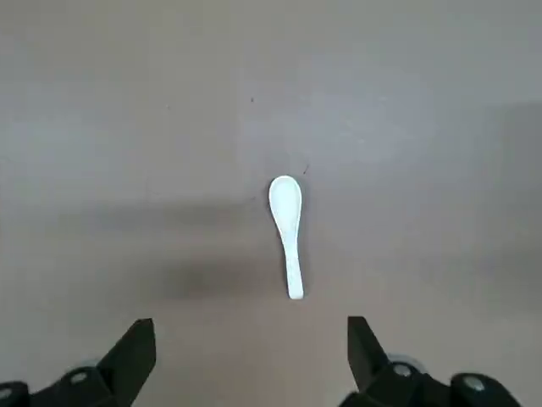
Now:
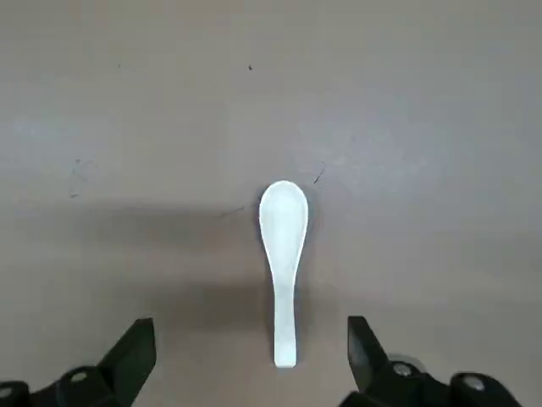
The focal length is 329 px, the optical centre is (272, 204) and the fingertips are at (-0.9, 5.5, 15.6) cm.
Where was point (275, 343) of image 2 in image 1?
[288, 281]
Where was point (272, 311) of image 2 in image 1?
[284, 262]
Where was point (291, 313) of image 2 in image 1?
[297, 260]
